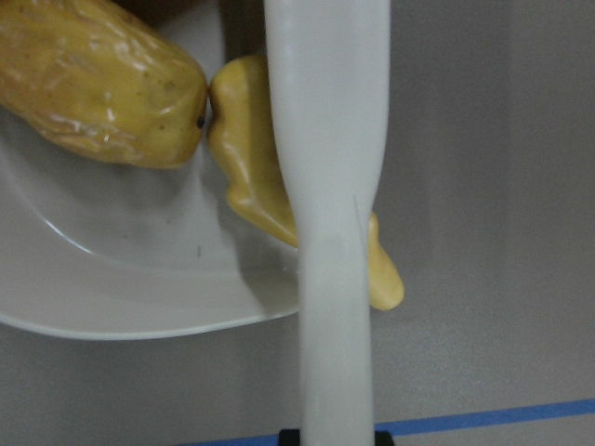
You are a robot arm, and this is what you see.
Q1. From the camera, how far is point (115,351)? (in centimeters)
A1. 23.1 centimeters.

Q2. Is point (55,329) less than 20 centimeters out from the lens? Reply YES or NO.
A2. YES.

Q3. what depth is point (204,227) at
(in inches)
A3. 8.5 inches.

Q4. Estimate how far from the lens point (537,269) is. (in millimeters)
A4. 234 millimeters.

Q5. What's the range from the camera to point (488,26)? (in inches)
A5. 7.9 inches.

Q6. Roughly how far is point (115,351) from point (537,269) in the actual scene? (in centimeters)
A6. 23.3 centimeters.

